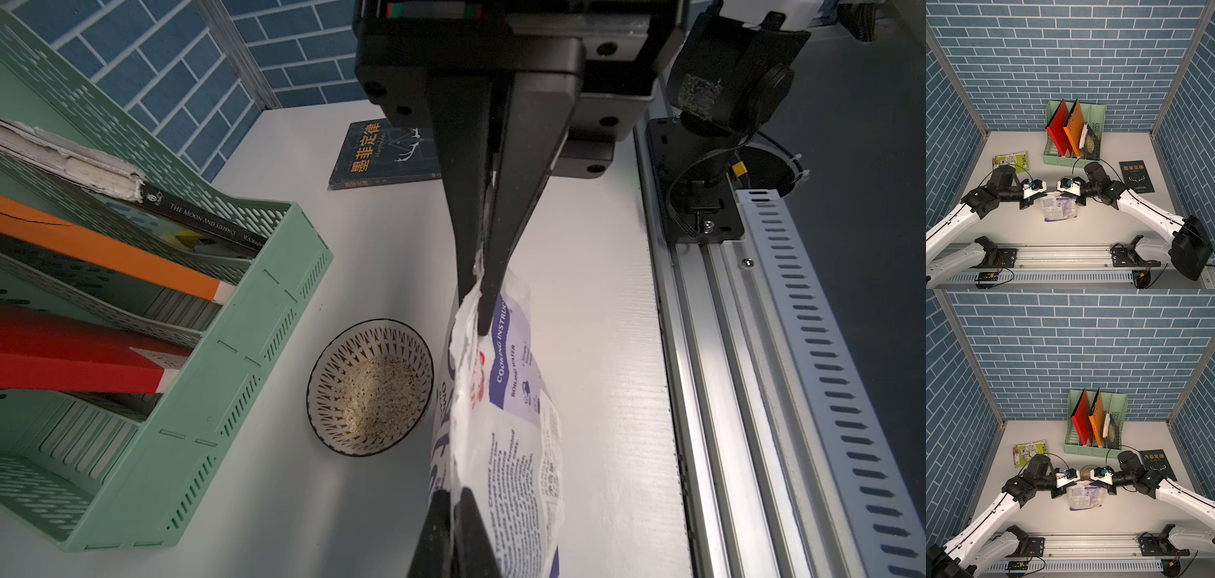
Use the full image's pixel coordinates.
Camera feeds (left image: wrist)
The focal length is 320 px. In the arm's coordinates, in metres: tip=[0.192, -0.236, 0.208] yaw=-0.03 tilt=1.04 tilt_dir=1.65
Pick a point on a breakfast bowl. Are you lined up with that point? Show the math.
Breakfast bowl: pixel (323, 380)
Going straight down, the gripper lands at: (453, 493)
Offset right in the picture ~ -0.147 m
Offset up in the picture ~ 0.097 m
Picture right, in the arm's axes = (cos(yaw), sin(yaw)) = (cos(-0.03), sin(-0.03)) = (1.000, -0.030)
Picture up, in the arm's axes = (-sin(yaw), cos(yaw)) = (0.030, 1.000)
Move = offset right * picture right + offset up * picture up = -0.147 * (1.000, -0.030) + 0.097 * (0.030, 1.000) = (-0.144, 0.101) m
Target = tip + move = (0.192, -0.236) + (-0.144, 0.101) = (0.048, -0.135) m
Distance to move = sqrt((-0.144)**2 + 0.101**2) = 0.176 m
Lined up (within 0.02 m)? 0.176 >= 0.02, so no
